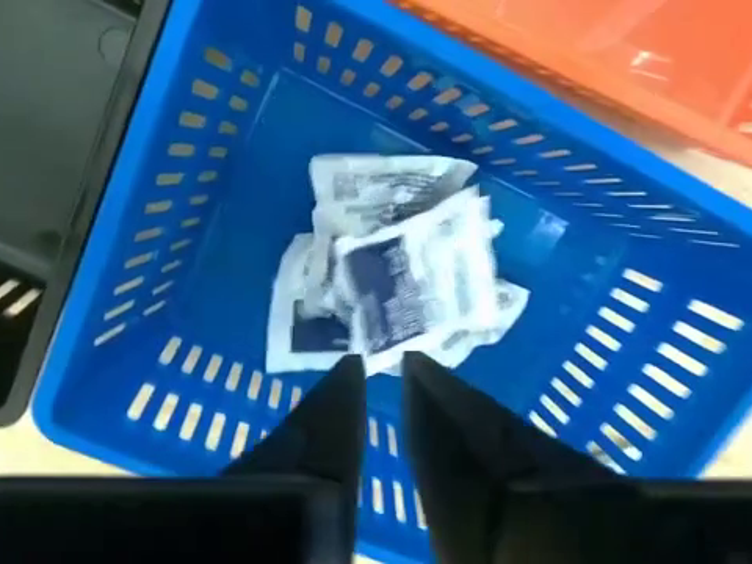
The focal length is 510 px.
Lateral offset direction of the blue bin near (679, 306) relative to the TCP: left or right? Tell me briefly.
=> I'm going with right.
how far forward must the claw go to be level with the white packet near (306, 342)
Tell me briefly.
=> The white packet near (306, 342) is 4.9 centimeters ahead.
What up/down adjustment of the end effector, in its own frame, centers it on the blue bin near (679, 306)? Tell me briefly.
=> Approximately 0.1 centimeters up.
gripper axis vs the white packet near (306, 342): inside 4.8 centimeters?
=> Yes
